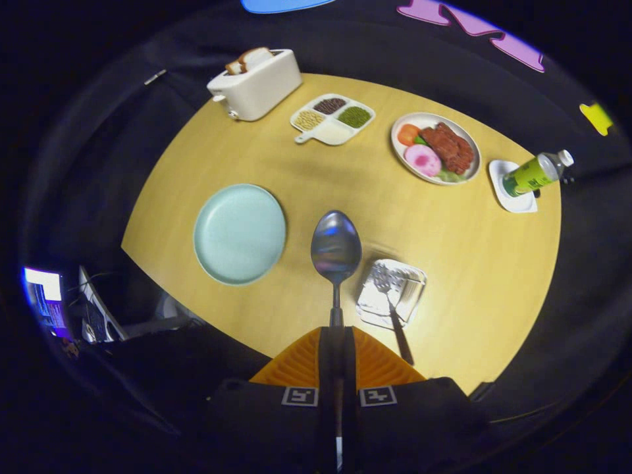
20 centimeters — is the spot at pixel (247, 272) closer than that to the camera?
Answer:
no
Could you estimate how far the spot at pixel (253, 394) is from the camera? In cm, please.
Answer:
about 5.8 centimeters
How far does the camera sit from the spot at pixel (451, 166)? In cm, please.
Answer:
about 33.1 centimeters
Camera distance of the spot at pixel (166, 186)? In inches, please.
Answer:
about 18.9 inches
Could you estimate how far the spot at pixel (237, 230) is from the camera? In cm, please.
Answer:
about 40.9 centimeters
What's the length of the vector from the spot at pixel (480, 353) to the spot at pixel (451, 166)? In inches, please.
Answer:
about 17.2 inches
